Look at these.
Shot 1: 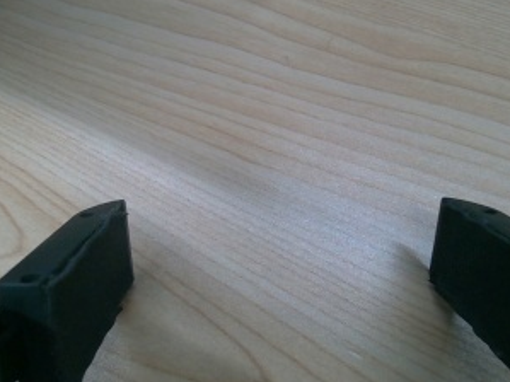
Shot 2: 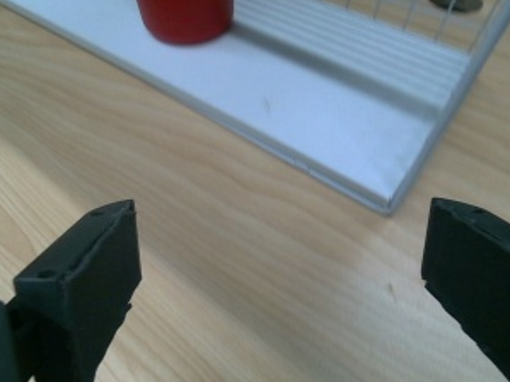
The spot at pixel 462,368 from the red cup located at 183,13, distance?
About 27.1 centimetres

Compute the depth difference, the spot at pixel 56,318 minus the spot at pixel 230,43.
About -22.3 centimetres

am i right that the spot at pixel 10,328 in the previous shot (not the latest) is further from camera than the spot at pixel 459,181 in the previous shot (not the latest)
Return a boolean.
False

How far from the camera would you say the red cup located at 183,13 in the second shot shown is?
About 26.3 centimetres

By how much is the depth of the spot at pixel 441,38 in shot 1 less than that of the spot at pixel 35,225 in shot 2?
5.9 centimetres

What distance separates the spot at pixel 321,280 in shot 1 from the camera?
About 10.1 centimetres

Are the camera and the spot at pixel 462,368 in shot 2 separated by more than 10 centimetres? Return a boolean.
True

